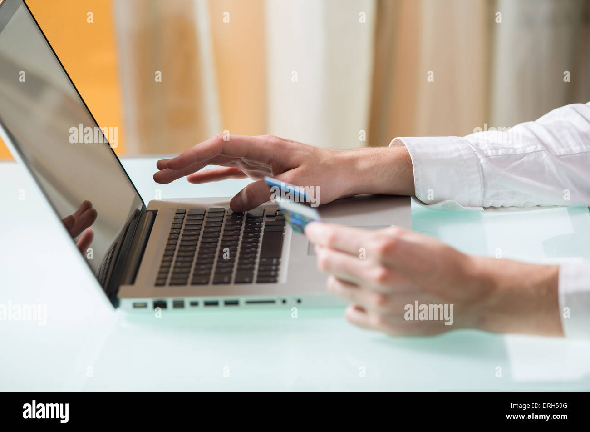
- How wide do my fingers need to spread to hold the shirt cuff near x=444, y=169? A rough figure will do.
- Looks like 100 mm.
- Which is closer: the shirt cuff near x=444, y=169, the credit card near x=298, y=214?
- The credit card sits closer.
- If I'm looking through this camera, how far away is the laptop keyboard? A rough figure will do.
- Roughly 755 mm.
